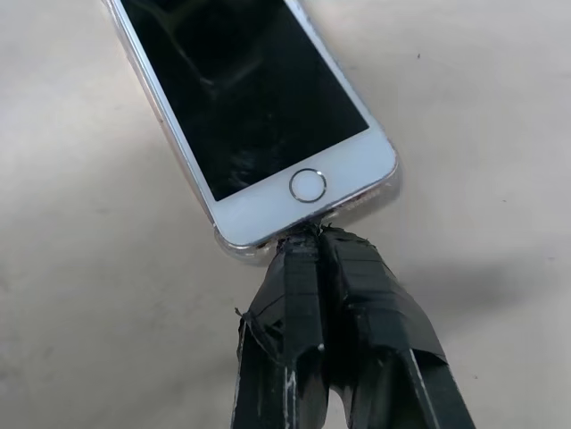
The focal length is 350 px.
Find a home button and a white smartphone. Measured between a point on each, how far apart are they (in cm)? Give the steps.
Home button: at (308, 183), depth ≈ 10.2 cm
White smartphone: at (274, 138), depth ≈ 10.5 cm
Gap in the image plane ≈ 1.7 cm
Depth gap = 10.5 - 10.2 = 0.3 cm
Straight-line distance = sqrt(gap in the image plane^2 + depth gap^2) = sqrt(1.7^2 + 0.3^2) = 1.7 cm
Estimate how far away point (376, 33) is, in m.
0.123
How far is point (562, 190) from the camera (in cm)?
10.9
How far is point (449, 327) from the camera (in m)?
0.101
